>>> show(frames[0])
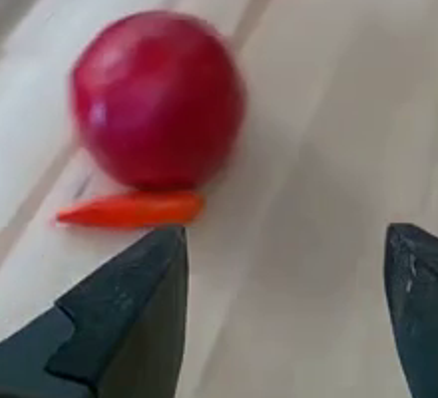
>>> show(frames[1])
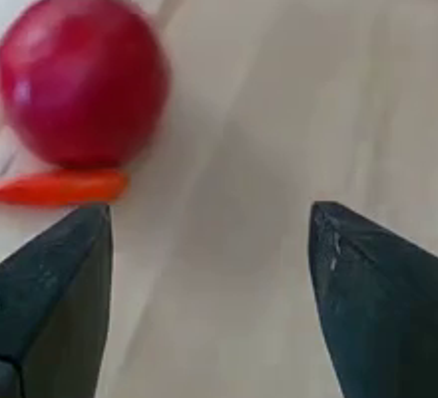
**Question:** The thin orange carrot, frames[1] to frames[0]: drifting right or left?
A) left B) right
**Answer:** B

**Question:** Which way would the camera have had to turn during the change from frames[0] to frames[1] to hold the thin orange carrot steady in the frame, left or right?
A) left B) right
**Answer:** A

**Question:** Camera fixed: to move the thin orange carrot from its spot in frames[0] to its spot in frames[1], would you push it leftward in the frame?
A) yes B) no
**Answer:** A

